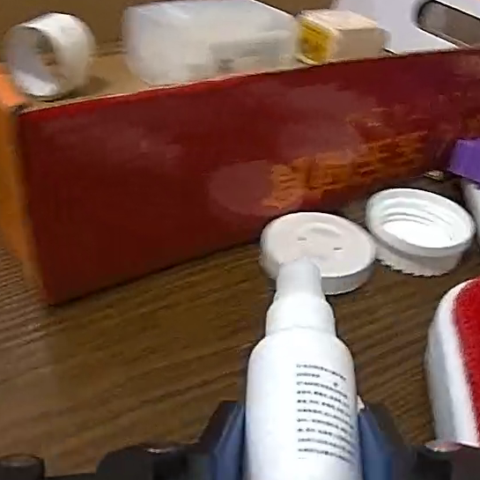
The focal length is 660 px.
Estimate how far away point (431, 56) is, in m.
0.25
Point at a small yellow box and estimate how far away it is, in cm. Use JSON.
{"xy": [339, 33], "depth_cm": 38.9}
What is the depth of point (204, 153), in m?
0.21
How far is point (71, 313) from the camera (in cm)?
20.6
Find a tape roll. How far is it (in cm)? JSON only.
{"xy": [50, 51], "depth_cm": 32.0}
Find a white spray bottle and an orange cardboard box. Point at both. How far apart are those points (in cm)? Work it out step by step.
White spray bottle: pixel (301, 428), depth ~ 13.2 cm
Orange cardboard box: pixel (273, 173), depth ~ 23.7 cm
Gap in the image plane ~ 6.6 cm
Depth gap = 23.7 - 13.2 = 10.5 cm
Total distance = sqrt(gap in the image plane**2 + depth gap**2) = sqrt(6.6**2 + 10.5**2) = 12.4 cm
